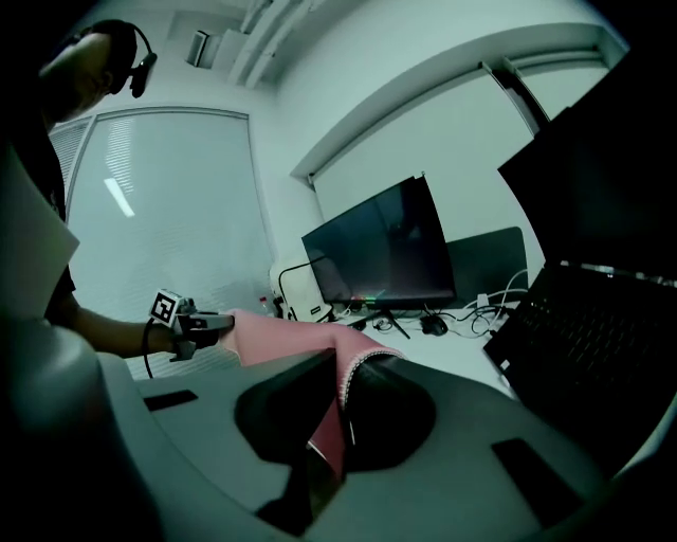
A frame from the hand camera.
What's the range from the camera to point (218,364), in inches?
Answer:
Depth: 22.9 inches.
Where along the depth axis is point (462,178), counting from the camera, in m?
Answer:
Close to 0.531 meters.
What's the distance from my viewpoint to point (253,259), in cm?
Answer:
Maybe 84.3 centimeters.
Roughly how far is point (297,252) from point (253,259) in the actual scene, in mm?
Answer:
About 293 millimeters, straight-line.
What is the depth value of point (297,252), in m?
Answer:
Approximately 1.034 meters.
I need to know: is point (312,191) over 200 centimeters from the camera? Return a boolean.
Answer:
False
